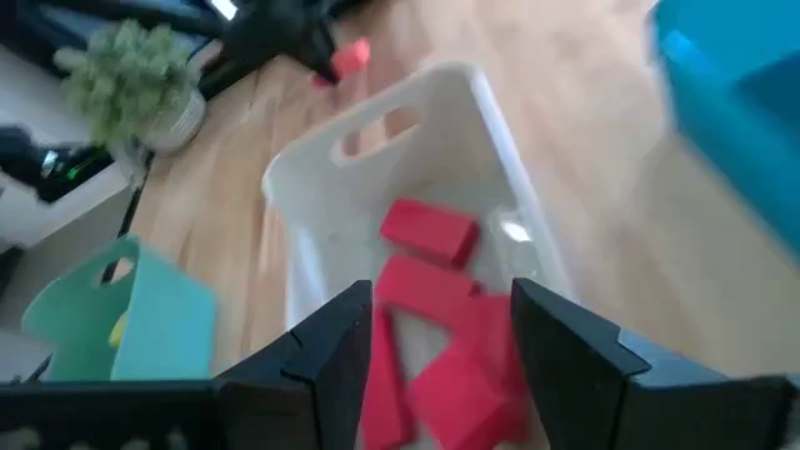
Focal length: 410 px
the red cube block at (388,420) side relative to gripper (left/right):
left
the red cube block at (388,420) up/down from approach axis (gripper frame):
10.6 cm down
the red cube block at (388,420) axial distance ahead of gripper:
5.9 cm
